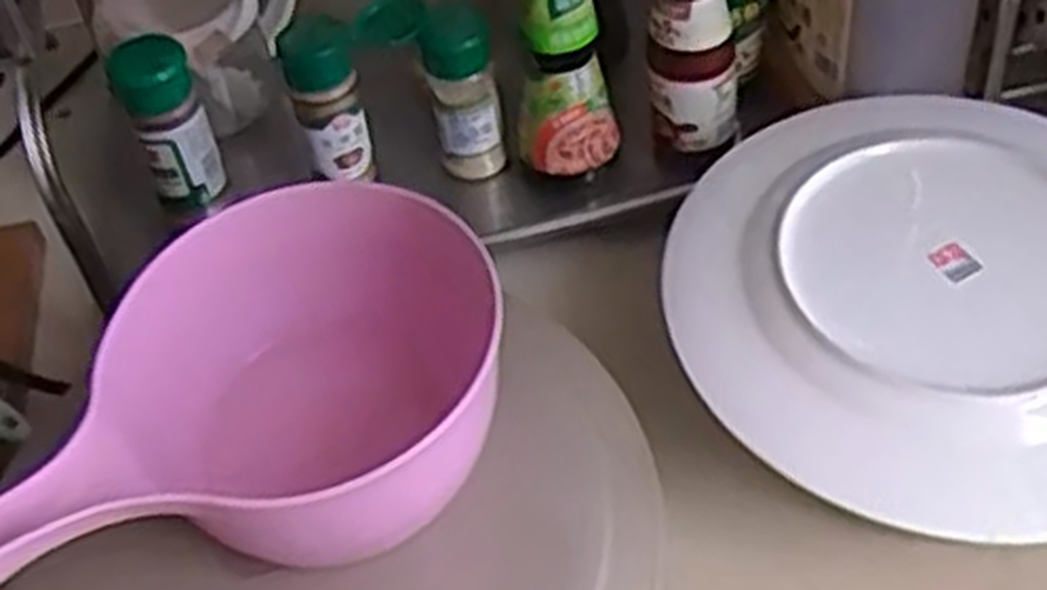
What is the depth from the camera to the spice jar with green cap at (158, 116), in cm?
67.5
